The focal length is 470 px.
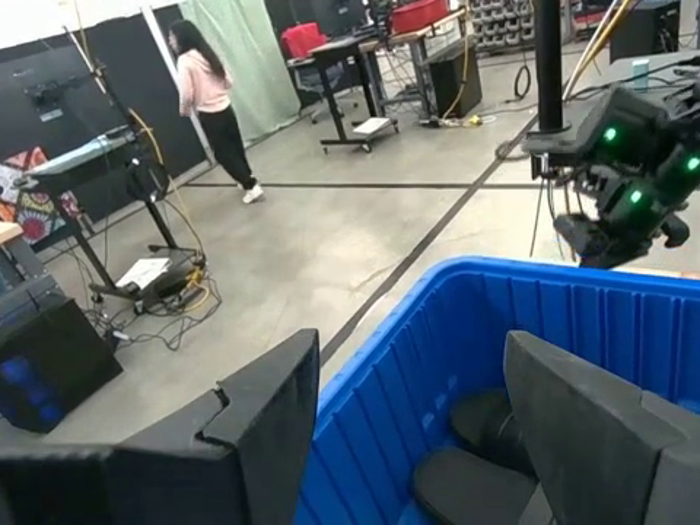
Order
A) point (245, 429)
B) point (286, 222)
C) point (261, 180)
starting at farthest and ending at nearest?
1. point (261, 180)
2. point (286, 222)
3. point (245, 429)

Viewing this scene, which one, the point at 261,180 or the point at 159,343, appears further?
the point at 261,180

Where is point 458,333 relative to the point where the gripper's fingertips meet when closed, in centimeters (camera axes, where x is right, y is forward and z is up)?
(11.9, 46.6, -6.7)

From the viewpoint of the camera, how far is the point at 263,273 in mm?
2988

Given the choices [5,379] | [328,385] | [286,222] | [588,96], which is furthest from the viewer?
[286,222]

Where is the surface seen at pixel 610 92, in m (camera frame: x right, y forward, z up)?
(0.262, 0.461, 0.171)

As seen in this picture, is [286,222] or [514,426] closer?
[514,426]

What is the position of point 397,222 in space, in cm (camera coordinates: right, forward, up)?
(30.4, 299.6, 25.4)

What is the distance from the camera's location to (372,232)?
2.981 meters

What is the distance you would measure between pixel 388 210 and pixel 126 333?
1.799 metres

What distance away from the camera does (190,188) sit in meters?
5.034

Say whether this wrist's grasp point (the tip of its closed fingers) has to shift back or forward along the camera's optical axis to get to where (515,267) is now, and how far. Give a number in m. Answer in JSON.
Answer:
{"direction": "forward", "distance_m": 0.410}

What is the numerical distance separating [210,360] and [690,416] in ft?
8.119

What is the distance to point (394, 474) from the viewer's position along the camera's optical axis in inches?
19.45

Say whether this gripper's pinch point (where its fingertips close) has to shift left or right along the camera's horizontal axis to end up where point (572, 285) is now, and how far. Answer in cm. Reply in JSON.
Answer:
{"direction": "right", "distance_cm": 21.6}

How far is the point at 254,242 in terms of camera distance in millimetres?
3414

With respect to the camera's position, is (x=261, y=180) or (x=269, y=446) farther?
(x=261, y=180)

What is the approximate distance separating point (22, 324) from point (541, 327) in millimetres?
2393

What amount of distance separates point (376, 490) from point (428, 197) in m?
2.790

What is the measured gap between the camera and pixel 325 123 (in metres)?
5.472

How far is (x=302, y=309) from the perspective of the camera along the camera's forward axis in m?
2.492

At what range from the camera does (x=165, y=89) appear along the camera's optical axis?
186.65 inches

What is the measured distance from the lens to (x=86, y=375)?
7.937ft

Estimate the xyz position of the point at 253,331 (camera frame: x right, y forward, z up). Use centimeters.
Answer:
(-50.0, 247.4, -36.0)

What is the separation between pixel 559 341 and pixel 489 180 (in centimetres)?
273.0

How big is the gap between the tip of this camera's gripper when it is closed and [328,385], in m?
0.347

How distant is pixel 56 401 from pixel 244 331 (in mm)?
935
